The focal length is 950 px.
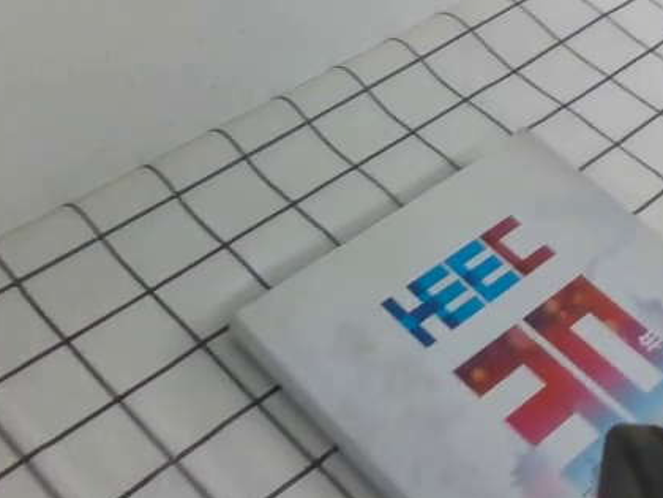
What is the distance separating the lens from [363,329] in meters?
0.479

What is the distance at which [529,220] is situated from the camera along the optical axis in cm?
54.1

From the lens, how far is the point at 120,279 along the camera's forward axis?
19.30 inches

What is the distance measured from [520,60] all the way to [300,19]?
0.180 m

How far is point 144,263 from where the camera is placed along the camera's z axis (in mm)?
499

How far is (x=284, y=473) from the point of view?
43.6 cm

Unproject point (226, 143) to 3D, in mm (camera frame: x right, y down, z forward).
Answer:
(-62, -62, 559)

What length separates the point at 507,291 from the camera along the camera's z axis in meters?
0.505

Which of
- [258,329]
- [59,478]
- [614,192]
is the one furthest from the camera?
[614,192]

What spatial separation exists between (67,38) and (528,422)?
27.6 centimetres

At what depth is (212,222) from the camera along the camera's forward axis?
523 mm

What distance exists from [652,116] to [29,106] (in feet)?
1.299

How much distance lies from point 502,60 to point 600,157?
0.322ft

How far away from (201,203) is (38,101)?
0.395 feet

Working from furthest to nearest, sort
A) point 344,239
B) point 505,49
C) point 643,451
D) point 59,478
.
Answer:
point 505,49 > point 344,239 > point 59,478 > point 643,451

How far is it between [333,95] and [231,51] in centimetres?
10.3

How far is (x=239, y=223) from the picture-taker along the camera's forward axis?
52.5cm

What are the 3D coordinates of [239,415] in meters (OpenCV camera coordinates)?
(-0.044, 0.079, 0.453)

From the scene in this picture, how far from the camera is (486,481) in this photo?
0.435m

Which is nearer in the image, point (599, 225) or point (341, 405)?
point (341, 405)

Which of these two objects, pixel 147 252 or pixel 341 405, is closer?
pixel 341 405

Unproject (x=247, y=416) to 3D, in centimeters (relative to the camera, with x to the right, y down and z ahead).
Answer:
(-4.0, 8.0, 45.1)

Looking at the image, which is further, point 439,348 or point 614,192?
point 614,192
